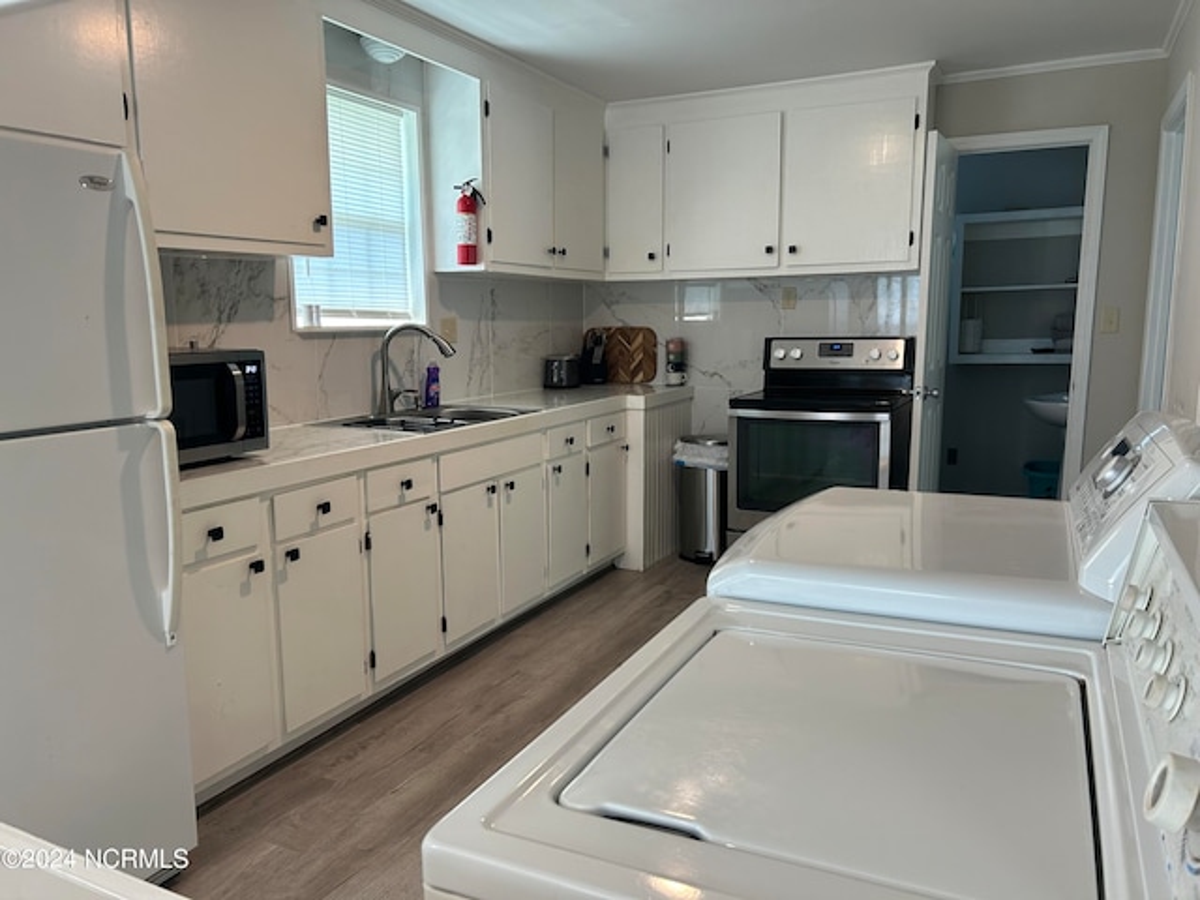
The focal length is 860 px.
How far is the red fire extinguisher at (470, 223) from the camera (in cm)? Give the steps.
Endpoints: (469, 180), (467, 267)
Actual size ≈ 36.1 cm
Size in pixels = √((469 - 467)² + (267 - 180)²) = 87 px
Depth = focal length × actual size / size in pixels = 860 × 36.1 / 87 = 356.9 cm
